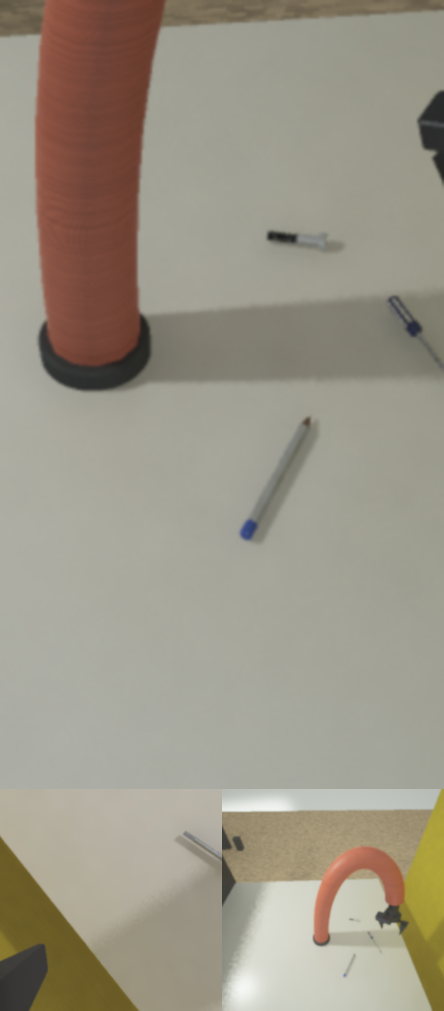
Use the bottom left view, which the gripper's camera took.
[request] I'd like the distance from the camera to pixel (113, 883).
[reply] approx. 26.2 centimeters
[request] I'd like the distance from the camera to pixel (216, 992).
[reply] approx. 25.0 centimeters
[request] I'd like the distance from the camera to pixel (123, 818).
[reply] approx. 24.4 centimeters
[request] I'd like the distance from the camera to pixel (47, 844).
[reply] approx. 27.8 centimeters
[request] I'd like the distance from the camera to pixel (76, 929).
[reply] approx. 28.8 centimeters
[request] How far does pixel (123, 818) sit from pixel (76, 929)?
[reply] approx. 11.2 centimeters
